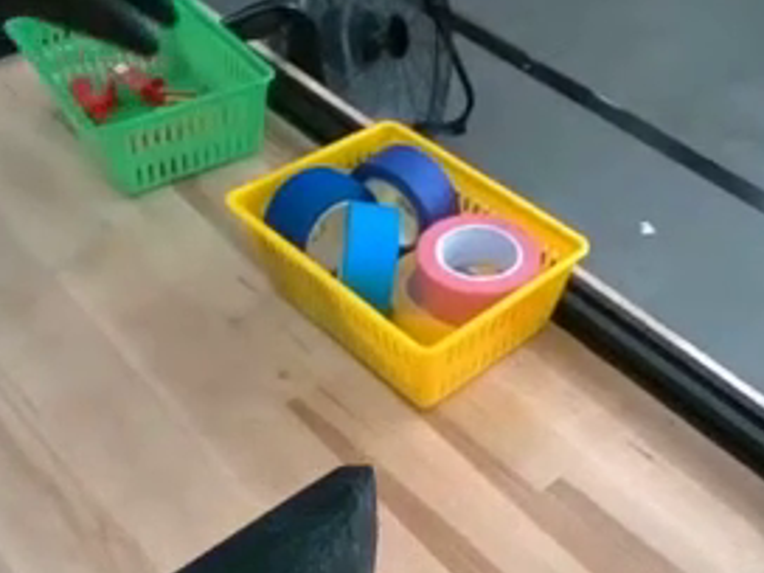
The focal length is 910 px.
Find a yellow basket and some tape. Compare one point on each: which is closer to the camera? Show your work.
Yellow basket: pixel (422, 369), depth ≈ 40.4 cm
Tape: pixel (478, 259), depth ≈ 45.5 cm
Depths: 40.4 < 45.5
Closer: yellow basket
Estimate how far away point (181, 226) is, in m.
0.525
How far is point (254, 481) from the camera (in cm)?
40.5
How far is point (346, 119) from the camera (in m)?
0.587
